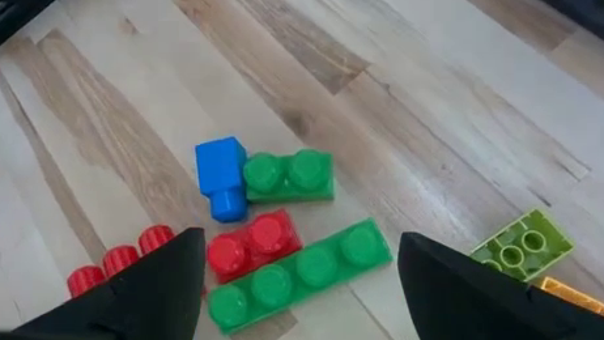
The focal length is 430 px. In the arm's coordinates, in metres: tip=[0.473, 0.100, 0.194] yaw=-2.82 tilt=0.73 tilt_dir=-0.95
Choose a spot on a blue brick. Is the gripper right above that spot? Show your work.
Blue brick: pixel (220, 153)
Spot straight below the gripper: (353, 292)
Gap right in the picture ≈ -0.087 m
Gap up in the picture ≈ 0.097 m
Picture right, in the arm's axes = (cos(yaw), sin(yaw)) = (cos(-2.82), sin(-2.82)) = (-0.949, -0.316)
Picture up, in the arm's axes = (-sin(yaw), cos(yaw)) = (0.316, -0.949)
Move = gap right × picture right + gap up × picture up = -0.087 × (-0.949, -0.316) + 0.097 × (0.316, -0.949) = (0.113, -0.065) m
Target = tip + move = (0.473, 0.100) + (0.113, -0.065) = (0.586, 0.035) m
Distance to move = √(0.113² + (-0.065)²) = 0.130 m
Lined up (within 0.02 m)? 0.130 ≥ 0.02, so no
